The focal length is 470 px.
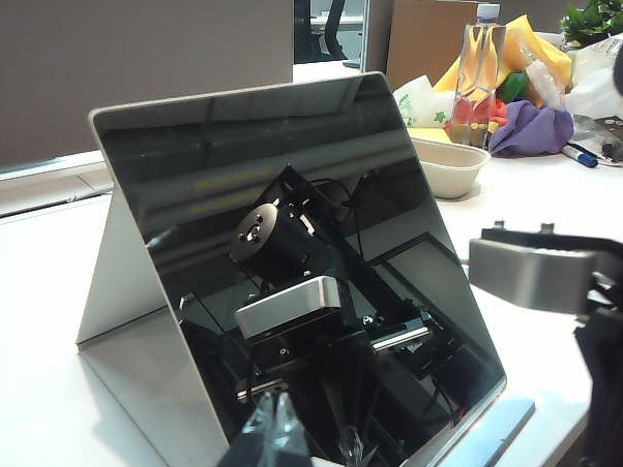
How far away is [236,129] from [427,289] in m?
0.160

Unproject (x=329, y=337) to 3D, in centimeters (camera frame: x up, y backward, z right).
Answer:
(-4.7, -21.3, 0.8)

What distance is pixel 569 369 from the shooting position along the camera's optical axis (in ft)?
1.101

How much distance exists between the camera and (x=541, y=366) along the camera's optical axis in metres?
0.338

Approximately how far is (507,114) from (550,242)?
2.243 ft

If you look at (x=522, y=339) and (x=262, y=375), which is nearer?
(x=262, y=375)

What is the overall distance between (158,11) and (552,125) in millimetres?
640

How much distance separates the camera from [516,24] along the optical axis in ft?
2.665

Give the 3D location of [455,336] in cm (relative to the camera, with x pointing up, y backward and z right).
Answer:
(-6.8, -31.0, 9.6)

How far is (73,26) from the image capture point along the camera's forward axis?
0.613 metres

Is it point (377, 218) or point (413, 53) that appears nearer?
point (377, 218)

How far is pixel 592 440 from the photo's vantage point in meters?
0.209

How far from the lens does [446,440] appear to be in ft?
0.904

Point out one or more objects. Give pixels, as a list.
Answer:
- pale bowl [448,165]

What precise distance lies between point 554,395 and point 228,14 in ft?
2.268

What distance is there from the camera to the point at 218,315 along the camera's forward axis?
231 mm

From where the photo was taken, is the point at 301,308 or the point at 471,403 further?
the point at 471,403

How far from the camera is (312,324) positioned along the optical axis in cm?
21.2
